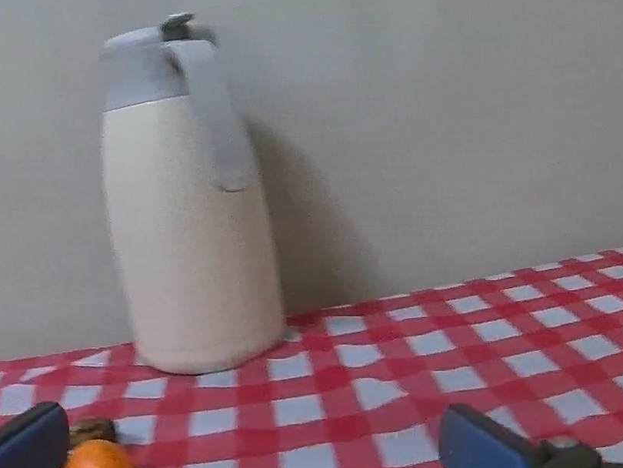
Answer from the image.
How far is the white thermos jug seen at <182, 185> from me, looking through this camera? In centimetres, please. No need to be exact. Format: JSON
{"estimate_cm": 40}

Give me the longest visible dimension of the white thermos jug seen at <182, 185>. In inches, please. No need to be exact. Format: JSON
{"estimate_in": 10}

